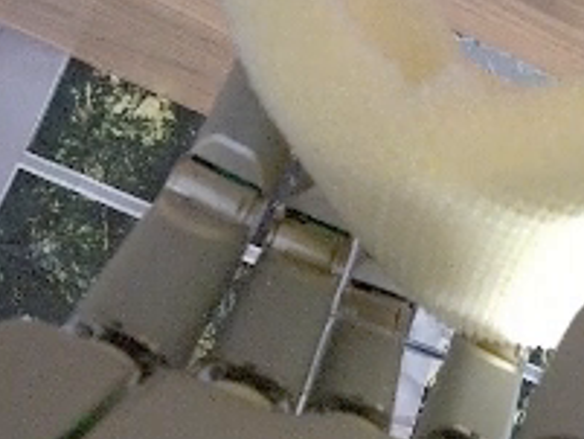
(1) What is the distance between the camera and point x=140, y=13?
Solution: 38.9 centimeters
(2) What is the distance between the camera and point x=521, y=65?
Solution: 25.1 centimeters
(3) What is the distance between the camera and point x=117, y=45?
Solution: 46.2 centimeters
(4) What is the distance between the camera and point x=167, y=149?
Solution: 52.0 centimeters
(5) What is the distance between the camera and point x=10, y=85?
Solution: 52.9 centimeters
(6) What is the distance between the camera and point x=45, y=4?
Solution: 44.8 centimeters
